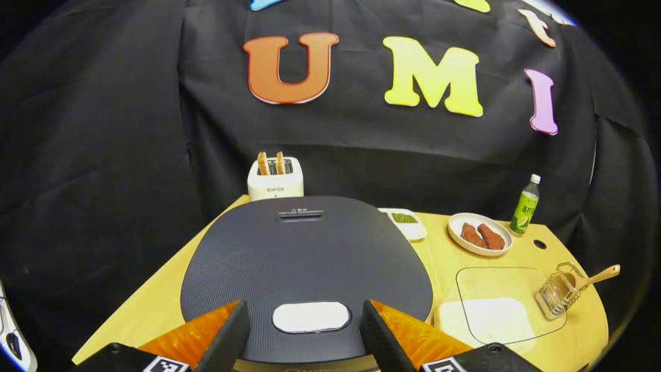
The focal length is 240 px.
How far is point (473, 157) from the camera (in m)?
0.647
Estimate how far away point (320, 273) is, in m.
0.171
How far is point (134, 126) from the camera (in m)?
0.546
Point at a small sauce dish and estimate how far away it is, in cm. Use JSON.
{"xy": [403, 219], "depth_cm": 61.7}
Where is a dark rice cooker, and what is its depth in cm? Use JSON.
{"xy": [302, 261], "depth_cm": 18.2}
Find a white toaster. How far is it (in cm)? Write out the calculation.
Location: (275, 178)
Edge pixels: (247, 180), (303, 174)
Size in the image = √((303 − 247)² + (180 − 174)²) = 56 px
Physical size ≈ 12.0 cm
Distance from the camera = focal length × physical size / size in the image = 240 × 12.0 / 56 = 51.4 cm
